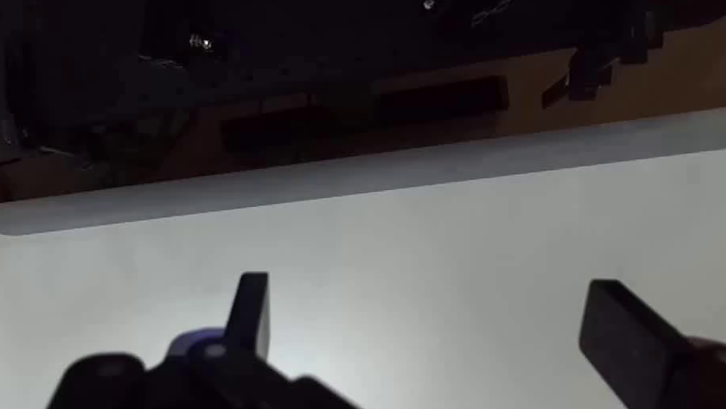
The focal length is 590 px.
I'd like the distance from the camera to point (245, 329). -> Estimated at 124 mm.
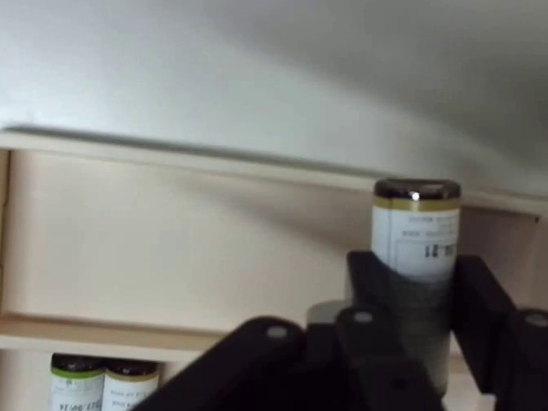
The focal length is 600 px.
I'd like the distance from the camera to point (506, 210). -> Estimated at 280 mm.
